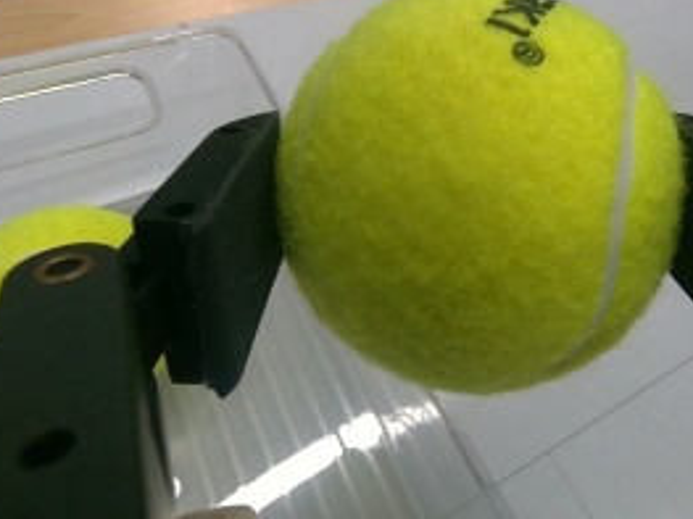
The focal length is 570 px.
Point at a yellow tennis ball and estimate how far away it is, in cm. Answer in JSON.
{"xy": [478, 177], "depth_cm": 6.2}
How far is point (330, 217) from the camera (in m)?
0.069
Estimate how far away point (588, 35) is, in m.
0.071
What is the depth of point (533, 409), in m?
0.218
